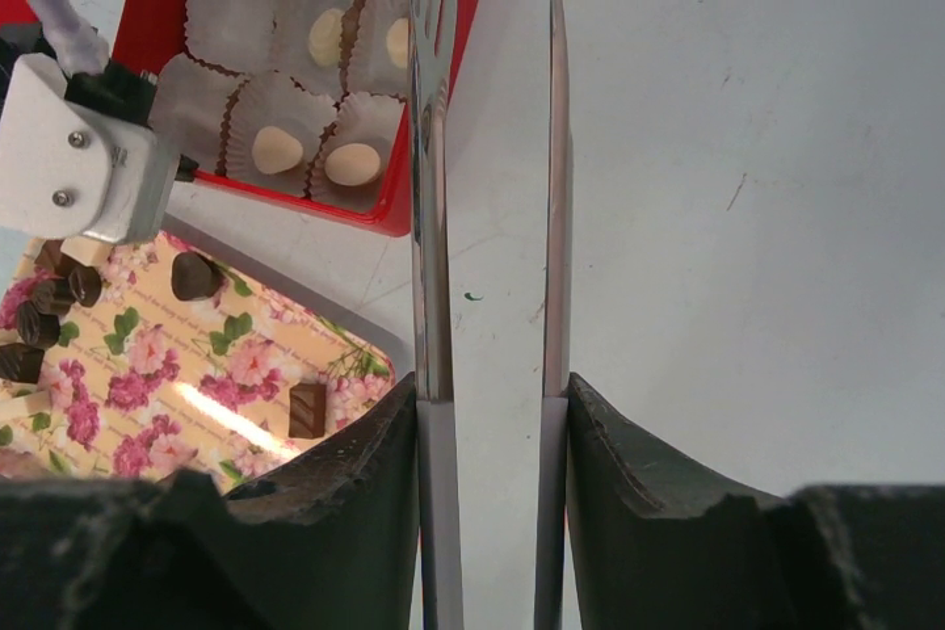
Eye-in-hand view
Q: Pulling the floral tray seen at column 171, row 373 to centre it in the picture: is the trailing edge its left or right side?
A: Left
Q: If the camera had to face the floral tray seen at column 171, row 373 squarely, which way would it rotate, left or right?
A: Left
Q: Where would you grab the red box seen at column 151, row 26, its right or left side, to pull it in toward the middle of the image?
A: Right
